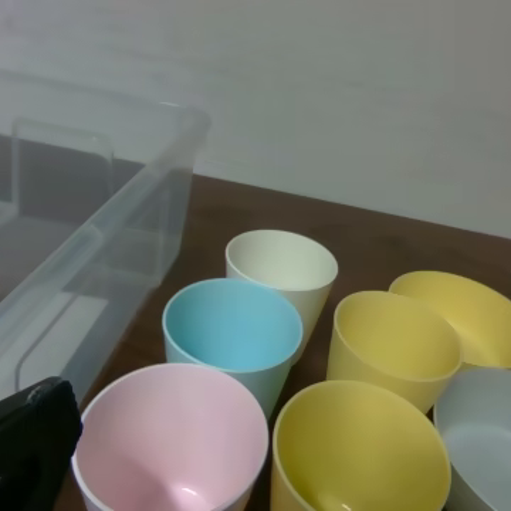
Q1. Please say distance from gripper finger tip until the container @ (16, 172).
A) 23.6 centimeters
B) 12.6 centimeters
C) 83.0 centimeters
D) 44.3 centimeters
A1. D

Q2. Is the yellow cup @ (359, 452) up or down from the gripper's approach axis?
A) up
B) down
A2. B

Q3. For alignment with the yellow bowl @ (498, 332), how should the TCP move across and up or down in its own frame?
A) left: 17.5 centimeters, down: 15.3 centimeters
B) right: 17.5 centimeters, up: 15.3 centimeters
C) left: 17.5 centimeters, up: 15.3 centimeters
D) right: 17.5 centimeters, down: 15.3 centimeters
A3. D

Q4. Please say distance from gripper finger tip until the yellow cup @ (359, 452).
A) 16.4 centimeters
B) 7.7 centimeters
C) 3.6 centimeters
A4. A

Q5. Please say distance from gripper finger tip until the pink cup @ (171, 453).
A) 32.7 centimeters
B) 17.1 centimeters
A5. B

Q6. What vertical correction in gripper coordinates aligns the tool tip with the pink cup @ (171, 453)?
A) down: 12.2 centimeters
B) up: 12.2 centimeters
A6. A

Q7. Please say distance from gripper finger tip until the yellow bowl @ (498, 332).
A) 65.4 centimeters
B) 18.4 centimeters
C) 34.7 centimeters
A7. C

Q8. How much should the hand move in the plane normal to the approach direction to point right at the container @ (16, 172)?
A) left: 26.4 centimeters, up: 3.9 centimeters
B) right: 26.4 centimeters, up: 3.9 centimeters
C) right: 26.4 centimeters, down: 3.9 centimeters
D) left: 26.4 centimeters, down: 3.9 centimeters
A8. D

